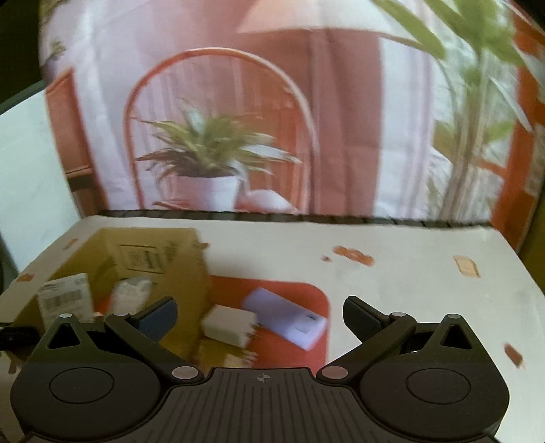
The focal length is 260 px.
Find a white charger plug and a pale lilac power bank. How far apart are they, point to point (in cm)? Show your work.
White charger plug: at (228, 325), depth ≈ 24.4 cm
Pale lilac power bank: at (289, 320), depth ≈ 24.6 cm
Offset in the image plane ≈ 6.2 cm
Depth offset = 24.6 - 24.4 = 0.2 cm
Straight-line distance = sqrt(offset in the image plane^2 + depth offset^2) = sqrt(6.2^2 + 0.2^2) = 6.2 cm
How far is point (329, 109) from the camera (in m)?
0.360
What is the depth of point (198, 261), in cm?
25.2
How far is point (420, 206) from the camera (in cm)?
41.2
